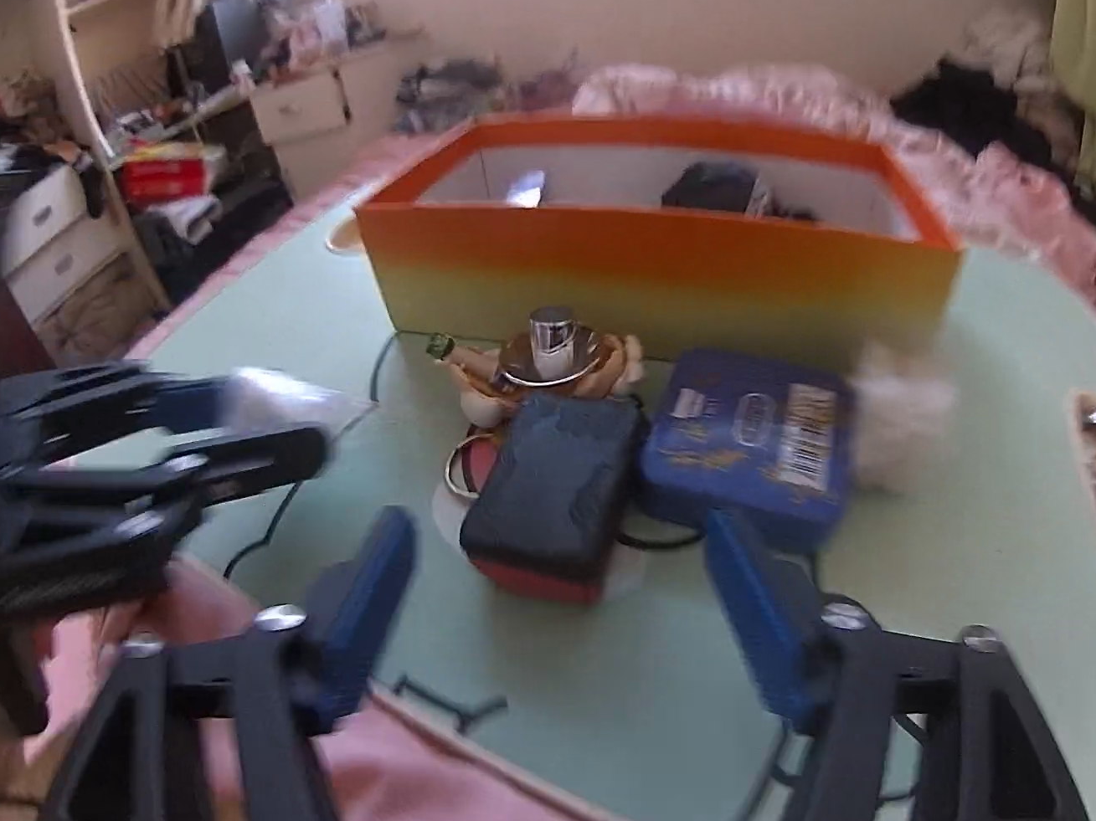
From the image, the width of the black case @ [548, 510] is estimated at 3.8 centimetres.
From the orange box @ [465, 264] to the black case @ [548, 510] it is 11.0 centimetres.
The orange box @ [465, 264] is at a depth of 19.9 centimetres.
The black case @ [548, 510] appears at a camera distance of 13.1 centimetres.
